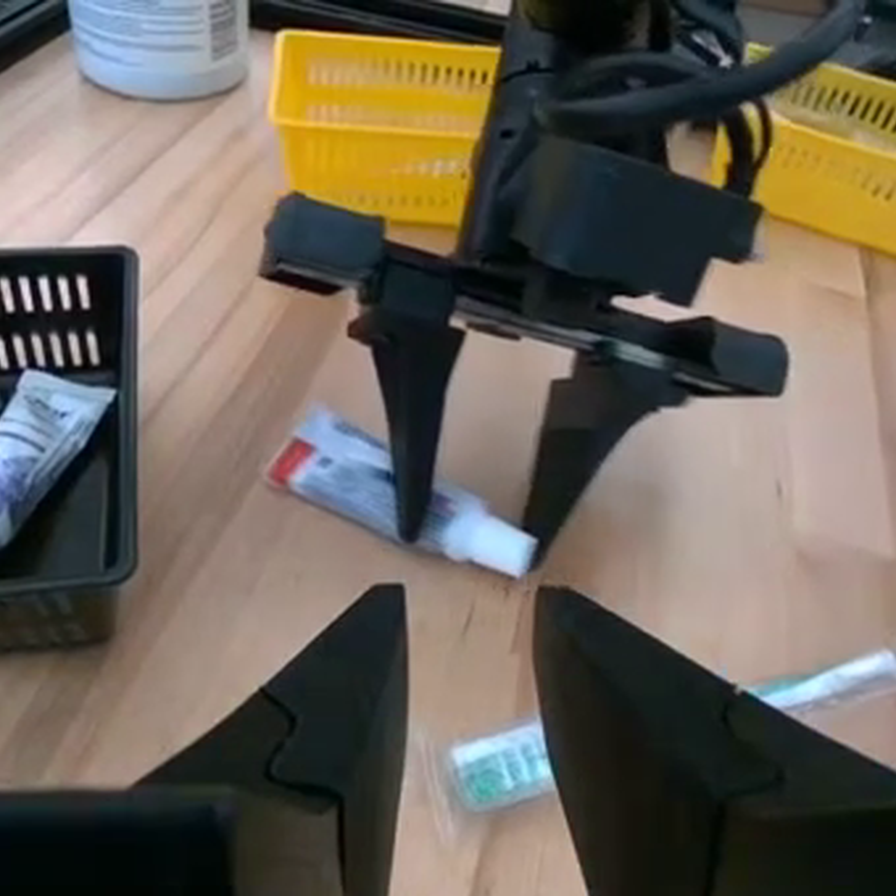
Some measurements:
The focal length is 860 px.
Looking at this photo directly, which side of the picture is the white toothpaste tube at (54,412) on, left or right?
left

Would shifting the gripper to the right, as the camera sees it, shrink its sideways misalignment with the white toothpaste tube?
no

